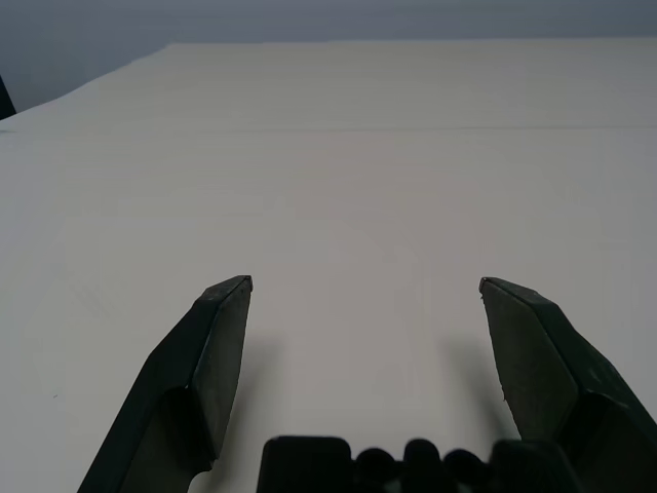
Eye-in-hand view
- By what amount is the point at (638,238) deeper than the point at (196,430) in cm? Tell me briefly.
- The point at (638,238) sits 15 cm further back.
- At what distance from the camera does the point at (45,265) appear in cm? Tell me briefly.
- 22 cm or so.
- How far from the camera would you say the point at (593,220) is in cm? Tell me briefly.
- The camera is 25 cm from the point at (593,220).
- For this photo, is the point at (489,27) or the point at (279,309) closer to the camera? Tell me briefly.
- The point at (279,309).
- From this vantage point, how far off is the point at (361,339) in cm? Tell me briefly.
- Estimated at 17 cm.
